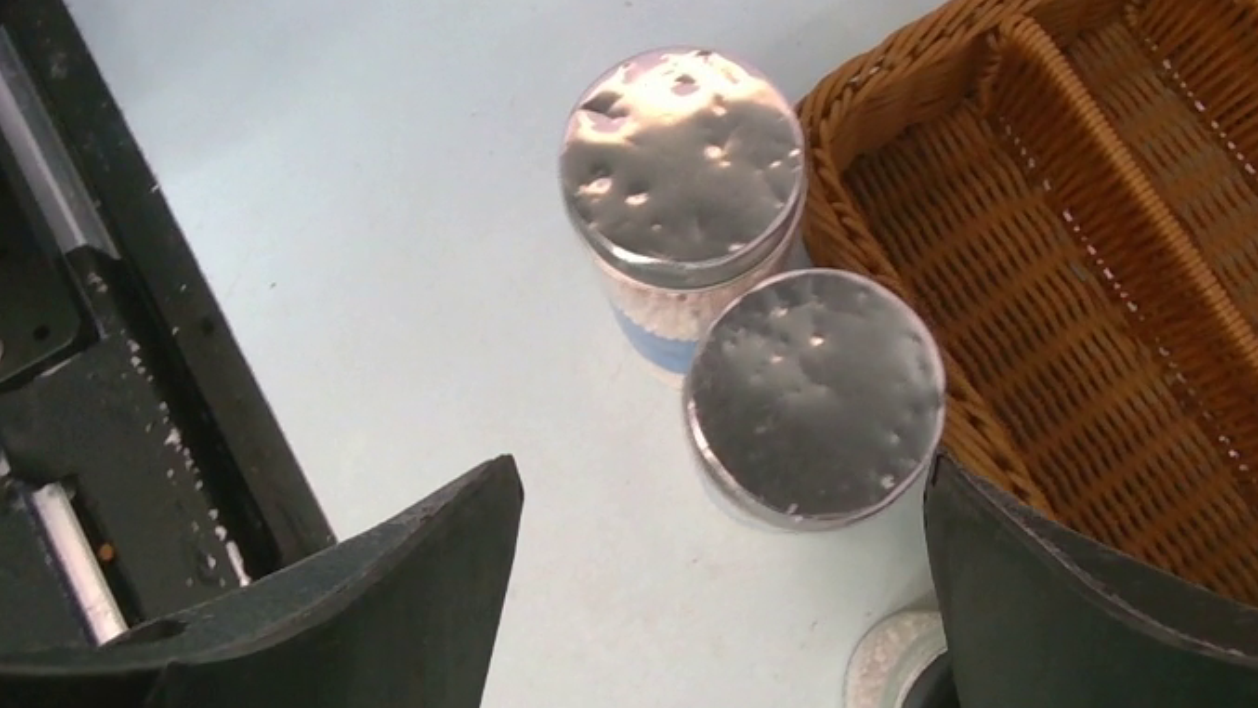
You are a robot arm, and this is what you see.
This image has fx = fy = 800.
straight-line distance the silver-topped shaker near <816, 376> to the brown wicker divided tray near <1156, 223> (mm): 173
